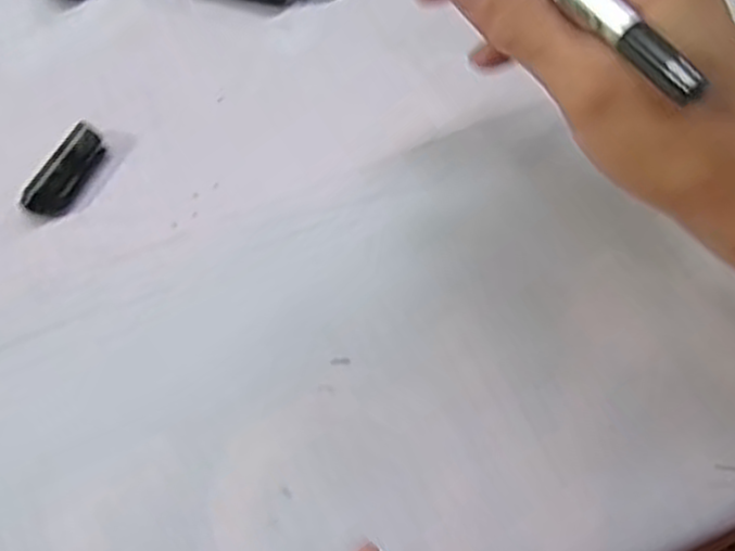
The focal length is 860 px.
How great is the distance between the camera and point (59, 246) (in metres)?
0.324

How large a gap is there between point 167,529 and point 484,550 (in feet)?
0.342

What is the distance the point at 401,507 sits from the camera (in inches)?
11.16

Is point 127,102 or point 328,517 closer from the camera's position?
point 328,517

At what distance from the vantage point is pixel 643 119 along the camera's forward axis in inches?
9.37

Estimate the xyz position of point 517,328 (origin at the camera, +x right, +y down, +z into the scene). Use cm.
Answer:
(5.3, 1.9, 30.5)

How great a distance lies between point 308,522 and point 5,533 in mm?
100

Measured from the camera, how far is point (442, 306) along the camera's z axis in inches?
12.09

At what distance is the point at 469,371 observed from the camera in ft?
0.985

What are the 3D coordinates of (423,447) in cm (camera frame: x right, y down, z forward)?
(1.9, 5.9, 29.1)

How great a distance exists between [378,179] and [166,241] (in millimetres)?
83

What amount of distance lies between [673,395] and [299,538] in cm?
13.7

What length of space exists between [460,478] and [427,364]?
41mm

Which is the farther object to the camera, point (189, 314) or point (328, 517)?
point (189, 314)

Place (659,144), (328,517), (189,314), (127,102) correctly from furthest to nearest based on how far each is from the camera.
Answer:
(127,102)
(189,314)
(328,517)
(659,144)

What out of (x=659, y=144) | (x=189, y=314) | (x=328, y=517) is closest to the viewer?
(x=659, y=144)

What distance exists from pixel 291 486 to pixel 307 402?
0.096ft

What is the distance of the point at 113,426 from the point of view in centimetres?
29.5

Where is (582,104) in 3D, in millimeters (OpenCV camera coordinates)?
(60, -48, 242)

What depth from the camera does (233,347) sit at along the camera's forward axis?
306 mm

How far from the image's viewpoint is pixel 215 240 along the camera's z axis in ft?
1.059

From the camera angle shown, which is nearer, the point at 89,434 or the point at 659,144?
the point at 659,144

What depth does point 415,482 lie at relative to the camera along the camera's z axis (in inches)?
11.29
